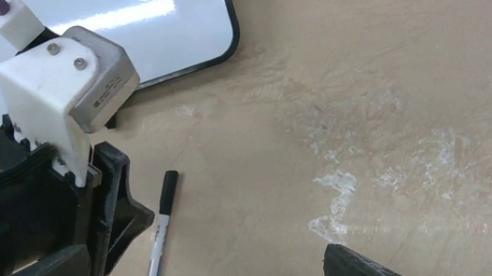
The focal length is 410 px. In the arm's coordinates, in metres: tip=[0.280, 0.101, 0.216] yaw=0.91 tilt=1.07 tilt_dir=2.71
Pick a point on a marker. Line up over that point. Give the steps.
Marker: pixel (170, 179)
Spot straight below the gripper: (302, 265)
Error right in the picture: about -0.116 m
Error up in the picture: about 0.079 m
Picture right, in the arm's axes = (cos(yaw), sin(yaw)) = (cos(0.91), sin(0.91)) = (0.614, 0.790)
Picture up, in the arm's axes = (-sin(yaw), cos(yaw)) = (-0.790, 0.614)
Move = error right * picture right + error up * picture up = -0.116 * (0.614, 0.790) + 0.079 * (-0.790, 0.614) = (-0.134, -0.043) m
Goal = tip + move = (0.280, 0.101) + (-0.134, -0.043) = (0.146, 0.058) m
Distance to move = sqrt((-0.134)^2 + (-0.043)^2) = 0.141 m
Lined up before the move (within 0.02 m)? 0.141 >= 0.02, so no
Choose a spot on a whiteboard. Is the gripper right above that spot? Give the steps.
Whiteboard: pixel (150, 0)
Spot straight below the gripper: (302, 265)
Error right in the picture: about -0.104 m
Error up in the picture: about 0.222 m
Picture right, in the arm's axes = (cos(yaw), sin(yaw)) = (cos(0.91), sin(0.91)) = (0.614, 0.790)
Picture up, in the arm's axes = (-sin(yaw), cos(yaw)) = (-0.790, 0.614)
Move = error right * picture right + error up * picture up = -0.104 * (0.614, 0.790) + 0.222 * (-0.790, 0.614) = (-0.239, 0.054) m
Goal = tip + move = (0.280, 0.101) + (-0.239, 0.054) = (0.041, 0.155) m
Distance to move = sqrt((-0.239)^2 + 0.054^2) = 0.245 m
Lined up (within 0.02 m)? 0.245 >= 0.02, so no
